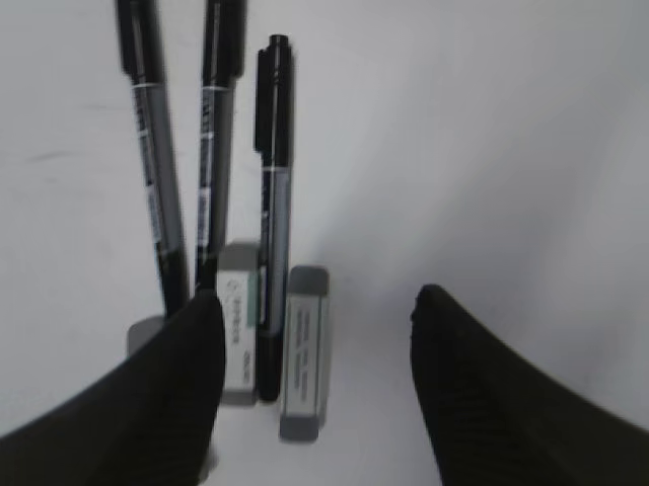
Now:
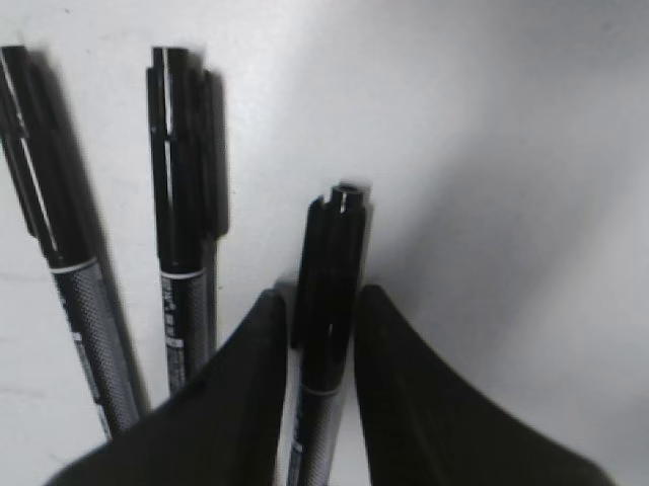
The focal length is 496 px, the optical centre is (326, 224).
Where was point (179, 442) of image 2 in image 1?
on the gripper
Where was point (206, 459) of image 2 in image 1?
on the gripper
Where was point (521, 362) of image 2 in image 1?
[418, 141]
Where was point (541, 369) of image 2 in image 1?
[430, 144]
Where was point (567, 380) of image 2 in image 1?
[446, 152]
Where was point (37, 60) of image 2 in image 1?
out of view
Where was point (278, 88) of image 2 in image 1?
out of view
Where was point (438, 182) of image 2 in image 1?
[360, 21]
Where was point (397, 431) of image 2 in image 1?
on the gripper
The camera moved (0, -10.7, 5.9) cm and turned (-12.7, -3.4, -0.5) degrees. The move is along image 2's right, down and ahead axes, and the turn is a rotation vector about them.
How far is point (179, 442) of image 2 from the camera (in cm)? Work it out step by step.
Same point in image 1: it moves with the camera, so can't triangulate
Depth ≈ 6.3 cm
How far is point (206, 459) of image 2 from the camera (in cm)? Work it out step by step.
Same point in image 1: it moves with the camera, so can't triangulate
Depth ≈ 5.9 cm
